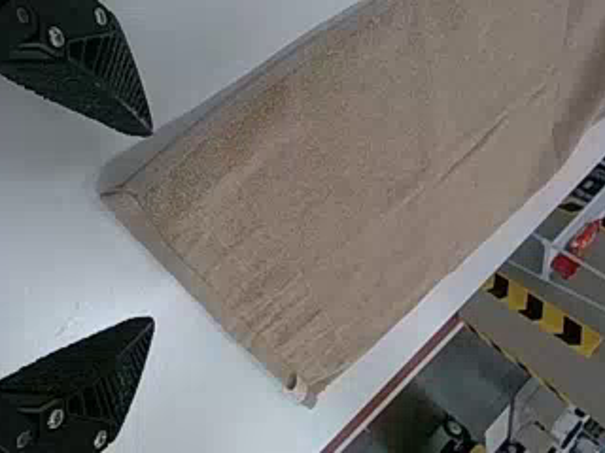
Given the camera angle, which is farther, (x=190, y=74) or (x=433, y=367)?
(x=433, y=367)

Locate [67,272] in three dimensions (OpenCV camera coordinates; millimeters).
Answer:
(-132, 26, 231)

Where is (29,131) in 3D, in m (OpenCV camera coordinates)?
(-0.126, -0.044, 0.191)

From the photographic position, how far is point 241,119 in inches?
9.32

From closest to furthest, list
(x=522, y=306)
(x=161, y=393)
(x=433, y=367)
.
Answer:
(x=161, y=393), (x=522, y=306), (x=433, y=367)

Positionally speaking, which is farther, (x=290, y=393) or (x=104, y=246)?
(x=290, y=393)

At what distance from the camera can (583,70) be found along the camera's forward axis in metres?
0.421

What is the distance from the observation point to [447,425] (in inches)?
160.20

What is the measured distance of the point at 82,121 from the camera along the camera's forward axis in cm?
20.1

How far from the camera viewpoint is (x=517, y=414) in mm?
6435

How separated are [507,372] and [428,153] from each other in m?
5.358

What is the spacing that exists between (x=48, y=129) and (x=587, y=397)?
2.726 meters

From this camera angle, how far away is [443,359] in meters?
3.223

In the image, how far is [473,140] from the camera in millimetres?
374

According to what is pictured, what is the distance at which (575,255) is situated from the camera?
1.926 m

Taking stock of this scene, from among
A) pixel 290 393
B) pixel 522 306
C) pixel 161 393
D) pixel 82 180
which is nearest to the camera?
pixel 82 180

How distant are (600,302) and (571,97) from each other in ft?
6.241

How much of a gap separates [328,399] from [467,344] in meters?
3.335

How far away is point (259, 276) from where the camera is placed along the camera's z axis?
301mm

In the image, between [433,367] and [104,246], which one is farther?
[433,367]

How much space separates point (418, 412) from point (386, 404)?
29.64 inches

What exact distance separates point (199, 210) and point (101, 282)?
0.072m

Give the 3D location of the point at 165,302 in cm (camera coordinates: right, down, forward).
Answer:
(-9.2, 5.2, 27.9)
